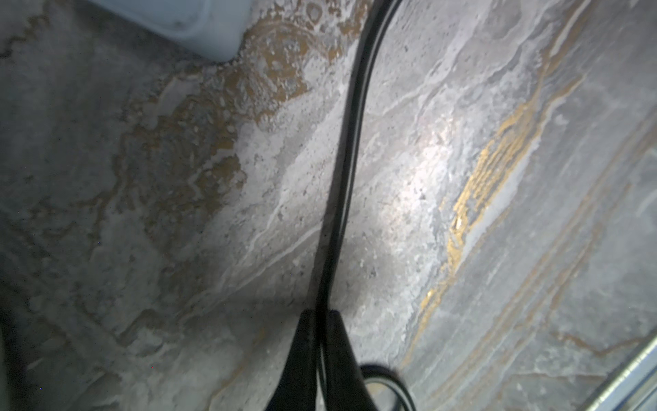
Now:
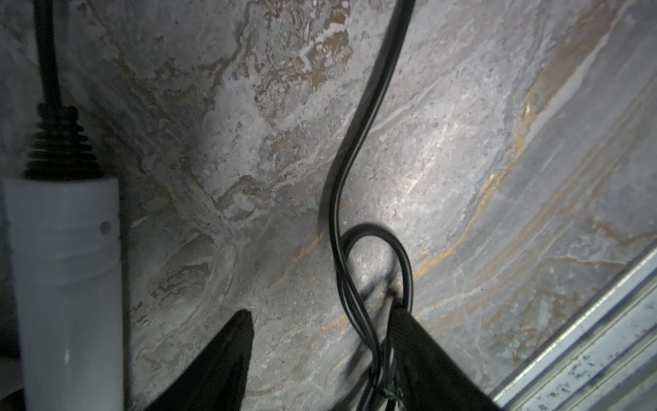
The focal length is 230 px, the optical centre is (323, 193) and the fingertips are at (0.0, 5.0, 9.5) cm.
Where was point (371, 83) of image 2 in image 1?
[273, 207]
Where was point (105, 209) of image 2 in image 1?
out of view
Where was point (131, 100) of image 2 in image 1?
[8, 242]
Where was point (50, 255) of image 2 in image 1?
out of view
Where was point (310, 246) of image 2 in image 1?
[233, 378]
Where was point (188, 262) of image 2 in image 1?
[97, 402]
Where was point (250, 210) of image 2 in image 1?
[158, 345]
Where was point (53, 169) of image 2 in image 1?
out of view
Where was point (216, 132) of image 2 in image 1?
[107, 268]
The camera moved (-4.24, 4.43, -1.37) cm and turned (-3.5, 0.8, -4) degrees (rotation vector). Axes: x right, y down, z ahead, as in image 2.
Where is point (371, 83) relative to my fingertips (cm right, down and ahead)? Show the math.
Match in image 1: (273, 207)
Lens distortion: small, but non-square pixels can throw off triangulation
Estimated depth ~ 10.4 cm
Right of the camera ~ 2.2 cm
Down from the camera ~ -4.6 cm
From the fingertips = (right, down, depth) - fingertips = (2.2, -4.6, 10.4) - (0.0, 5.0, 9.5) = (2.2, -9.6, 0.9) cm
Between the fingers? no
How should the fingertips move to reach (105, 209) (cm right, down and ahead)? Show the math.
Match in image 1: out of view, so can't triangulate
Estimated depth ~ 10.5 cm
Right of the camera = (x - centre x) * depth / focal length = (105 - 323) * 10.5 / 230 = -10.0 cm
Down from the camera = (y - centre y) * depth / focal length = (209 - 193) * 10.5 / 230 = 0.7 cm
From the fingertips = (right, down, depth) - fingertips = (-10.0, 0.7, 10.5) - (0.0, 5.0, 9.5) = (-10.0, -4.3, 1.0) cm
Between the fingers? no
